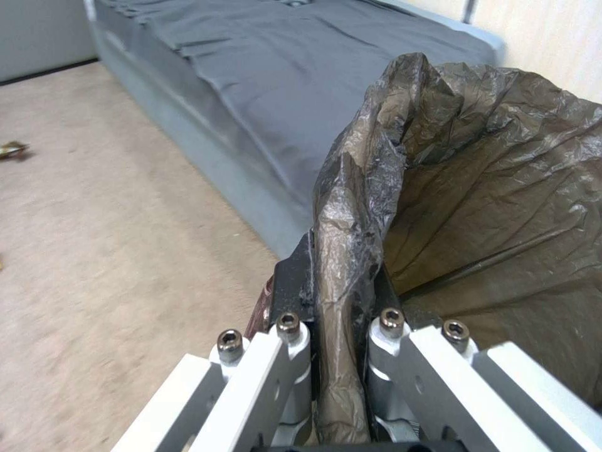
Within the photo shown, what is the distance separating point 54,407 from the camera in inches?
22.28

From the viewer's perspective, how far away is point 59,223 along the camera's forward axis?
85.9cm

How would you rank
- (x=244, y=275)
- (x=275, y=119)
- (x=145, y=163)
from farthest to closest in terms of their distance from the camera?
(x=145, y=163) → (x=244, y=275) → (x=275, y=119)

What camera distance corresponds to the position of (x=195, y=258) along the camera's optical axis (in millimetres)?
791

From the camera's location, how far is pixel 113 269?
2.495 feet

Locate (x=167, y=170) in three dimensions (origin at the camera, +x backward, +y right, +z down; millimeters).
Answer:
(-1012, -444, -146)

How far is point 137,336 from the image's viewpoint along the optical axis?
65.6 centimetres

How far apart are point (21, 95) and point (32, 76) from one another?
4.78 inches

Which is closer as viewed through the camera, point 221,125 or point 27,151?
point 221,125

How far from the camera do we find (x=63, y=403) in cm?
56.9

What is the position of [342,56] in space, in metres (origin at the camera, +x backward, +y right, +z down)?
(-0.743, 0.103, -0.316)

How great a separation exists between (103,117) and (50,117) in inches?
7.94

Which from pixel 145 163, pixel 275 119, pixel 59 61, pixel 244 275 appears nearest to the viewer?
pixel 275 119

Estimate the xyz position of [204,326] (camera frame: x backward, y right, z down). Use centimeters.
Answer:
(-67.6, -21.4, 16.2)

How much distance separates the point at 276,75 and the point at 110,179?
0.660 metres

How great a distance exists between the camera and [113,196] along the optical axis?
930 millimetres

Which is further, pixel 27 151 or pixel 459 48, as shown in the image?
pixel 27 151

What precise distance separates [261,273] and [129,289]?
31.7 centimetres

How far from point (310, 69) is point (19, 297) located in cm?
78.6

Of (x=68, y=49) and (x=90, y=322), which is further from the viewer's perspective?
(x=68, y=49)

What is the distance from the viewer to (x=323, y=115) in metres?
0.567

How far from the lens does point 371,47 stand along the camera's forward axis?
78.4 centimetres

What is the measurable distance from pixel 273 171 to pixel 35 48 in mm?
1382
